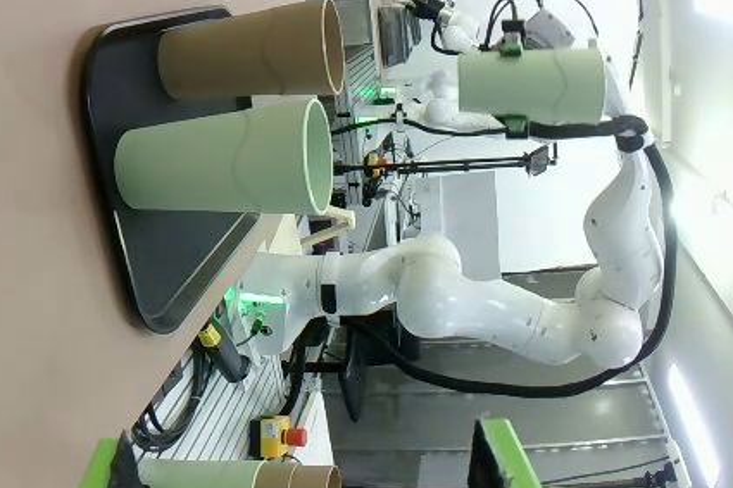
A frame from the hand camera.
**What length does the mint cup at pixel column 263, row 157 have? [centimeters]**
approximately 16.6 centimeters

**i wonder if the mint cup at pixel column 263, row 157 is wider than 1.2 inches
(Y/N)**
Y

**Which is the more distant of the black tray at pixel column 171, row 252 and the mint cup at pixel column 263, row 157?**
the black tray

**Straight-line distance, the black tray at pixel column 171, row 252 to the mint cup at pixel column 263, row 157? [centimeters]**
approximately 21.9 centimeters

